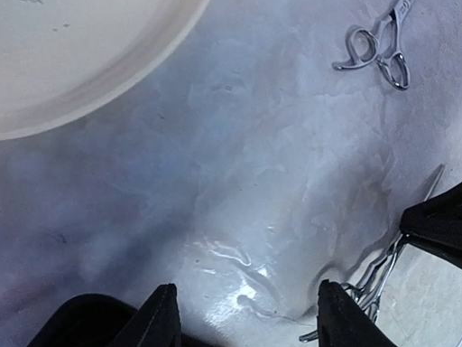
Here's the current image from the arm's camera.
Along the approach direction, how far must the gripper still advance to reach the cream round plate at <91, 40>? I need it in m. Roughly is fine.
about 0.08 m

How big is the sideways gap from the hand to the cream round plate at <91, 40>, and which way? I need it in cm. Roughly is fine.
left: 7 cm

